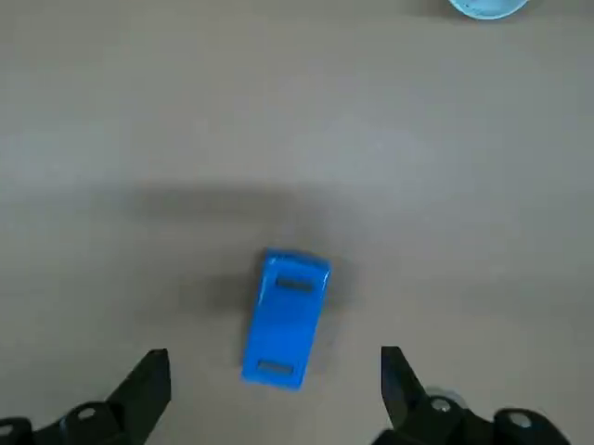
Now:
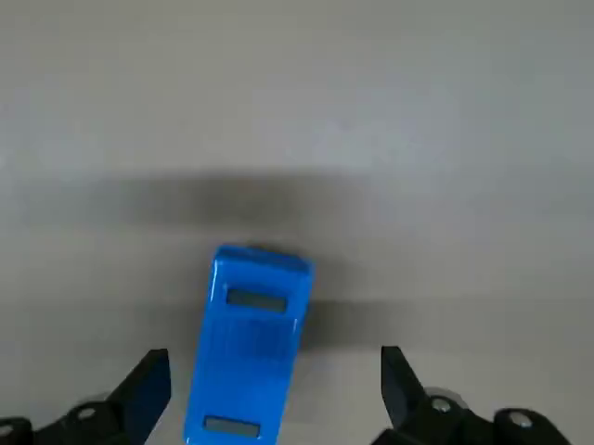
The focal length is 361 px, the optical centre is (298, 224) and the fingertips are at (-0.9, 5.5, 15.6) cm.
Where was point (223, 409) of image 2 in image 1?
[271, 354]
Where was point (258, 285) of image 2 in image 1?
[296, 276]
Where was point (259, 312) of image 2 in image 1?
[295, 294]
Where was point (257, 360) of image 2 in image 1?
[293, 324]
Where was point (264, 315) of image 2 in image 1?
[298, 296]
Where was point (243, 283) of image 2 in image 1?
[287, 275]
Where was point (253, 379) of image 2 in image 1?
[290, 336]
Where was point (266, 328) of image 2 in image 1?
[299, 304]
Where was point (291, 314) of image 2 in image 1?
[316, 296]
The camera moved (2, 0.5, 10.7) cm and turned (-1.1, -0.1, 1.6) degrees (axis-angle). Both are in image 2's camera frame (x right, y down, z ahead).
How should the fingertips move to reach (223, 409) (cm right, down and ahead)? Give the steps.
Same point in image 1: (271, 354)
Lens distortion: small
With the camera's turn undone = (271, 354) rotated by (1.1, 0.1, -1.6) degrees = (275, 347)
Parallax in y = 347 - 409 = -62 px
Pixels from centre = 347 - 224 = 123 px
Depth = (focal length × move down - pixels from centre × move ahead) / parallax = (361 × 0.5 - 123 × 10.7) / (-62) = (180.5 - 1316.1) / (-62) = -1135.6 / (-62) = 18.3 cm
Right of the camera ≈ -3.9 cm
Down from the camera ≈ 9.5 cm
From the fingertips = (right, down, depth) - fingertips = (-3.9, 9.5, 18.3) - (-0.9, 5.5, 15.6) = (-3.0, 4.0, 2.7) cm
Between the fingers? no
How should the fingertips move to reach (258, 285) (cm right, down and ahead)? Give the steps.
Same point in image 1: (296, 276)
Lens distortion: small
With the camera's turn undone = (296, 276) rotated by (1.1, 0.1, -1.6) degrees = (298, 269)
Parallax in x = 298 - 258 = 40 px
Pixels from centre = 298 - 298 = 0 px
Depth = (focal length × move right - pixels from centre × move ahead) / parallax = (361 × 2 - 0 × 10.7) / 40 = (722 - 0) / 40 = 722 / 40 = 18.1 cm
Right of the camera = (x - centre x) × depth / focal length = (258 - 298) × 18.1 / 361 = -2.0 cm
Down from the camera = (y - centre y) × depth / focal length = (285 - 224) × 18.1 / 361 = 3.1 cm
From the fingertips = (right, down, depth) - fingertips = (-2.0, 3.1, 18.1) - (-0.9, 5.5, 15.6) = (-1.1, -2.4, 2.5) cm
Between the fingers? no
